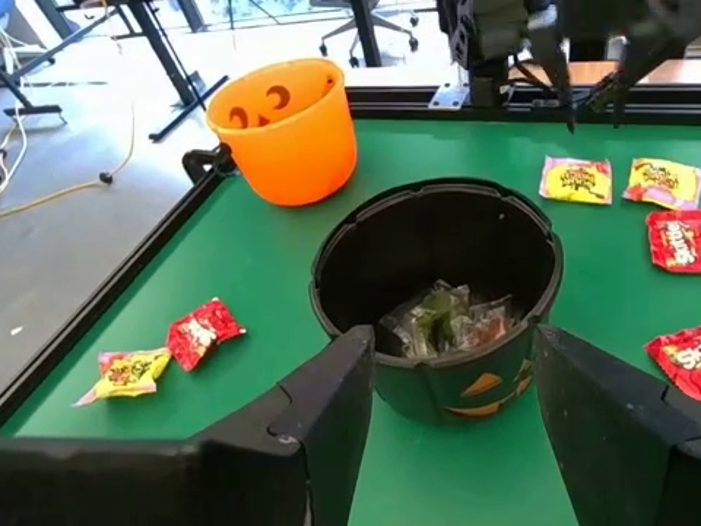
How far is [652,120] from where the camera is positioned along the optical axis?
1.830 ft

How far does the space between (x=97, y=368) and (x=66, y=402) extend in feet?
0.135

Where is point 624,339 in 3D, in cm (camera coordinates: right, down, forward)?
(23.4, 6.6, 38.1)

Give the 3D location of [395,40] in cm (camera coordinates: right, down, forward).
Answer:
(27.8, -136.5, 288.6)

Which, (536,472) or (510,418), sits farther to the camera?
(510,418)

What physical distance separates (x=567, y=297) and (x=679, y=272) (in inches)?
4.07

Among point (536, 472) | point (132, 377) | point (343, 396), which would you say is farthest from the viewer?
point (132, 377)

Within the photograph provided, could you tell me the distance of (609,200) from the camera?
0.487 metres

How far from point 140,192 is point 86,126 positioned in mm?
1130

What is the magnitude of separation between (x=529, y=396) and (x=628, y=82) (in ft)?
1.380

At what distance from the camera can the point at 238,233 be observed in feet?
2.069

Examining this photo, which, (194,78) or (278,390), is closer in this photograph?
(278,390)

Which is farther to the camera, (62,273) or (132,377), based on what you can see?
(62,273)

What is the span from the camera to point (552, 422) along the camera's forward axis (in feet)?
0.290

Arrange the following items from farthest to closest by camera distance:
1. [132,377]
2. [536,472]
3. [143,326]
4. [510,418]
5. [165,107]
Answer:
1. [165,107]
2. [143,326]
3. [132,377]
4. [510,418]
5. [536,472]

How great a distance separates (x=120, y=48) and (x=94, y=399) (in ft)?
14.390

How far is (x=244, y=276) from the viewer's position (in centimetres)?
56.9

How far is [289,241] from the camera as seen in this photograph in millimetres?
591

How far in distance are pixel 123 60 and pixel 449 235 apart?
4.288 meters

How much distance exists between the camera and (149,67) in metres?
3.707

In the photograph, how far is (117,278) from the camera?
610 mm

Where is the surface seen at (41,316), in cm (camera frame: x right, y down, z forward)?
(-123.6, 21.5, 201.5)

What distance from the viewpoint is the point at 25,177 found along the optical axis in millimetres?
2961
